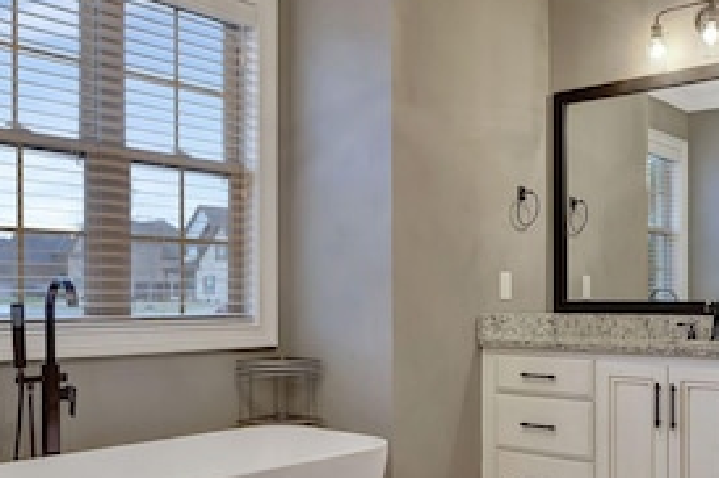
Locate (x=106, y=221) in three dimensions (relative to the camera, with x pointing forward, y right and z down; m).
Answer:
(3.39, -0.88, -0.05)

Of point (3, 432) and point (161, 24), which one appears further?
point (161, 24)

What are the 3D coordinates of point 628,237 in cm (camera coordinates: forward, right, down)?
(380, 117, -1)

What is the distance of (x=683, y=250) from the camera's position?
11.8 ft

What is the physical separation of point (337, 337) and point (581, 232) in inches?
48.6

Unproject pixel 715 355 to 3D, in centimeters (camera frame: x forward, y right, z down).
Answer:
(301, 125, 41)

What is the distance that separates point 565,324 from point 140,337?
160 centimetres

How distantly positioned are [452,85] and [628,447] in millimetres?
1590

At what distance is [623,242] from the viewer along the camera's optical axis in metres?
3.82

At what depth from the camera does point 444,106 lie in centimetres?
364

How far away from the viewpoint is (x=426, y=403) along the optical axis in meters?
3.49

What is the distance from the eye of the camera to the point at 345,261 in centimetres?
357

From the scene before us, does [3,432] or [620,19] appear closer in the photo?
[3,432]

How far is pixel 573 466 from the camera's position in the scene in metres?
3.40

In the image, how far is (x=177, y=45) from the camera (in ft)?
11.9

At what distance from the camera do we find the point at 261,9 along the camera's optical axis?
12.5ft

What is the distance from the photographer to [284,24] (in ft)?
12.8

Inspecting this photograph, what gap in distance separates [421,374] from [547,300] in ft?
3.01

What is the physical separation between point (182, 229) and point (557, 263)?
1.65 m

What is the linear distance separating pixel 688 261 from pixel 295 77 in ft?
5.85

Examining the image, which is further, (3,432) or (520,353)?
(520,353)
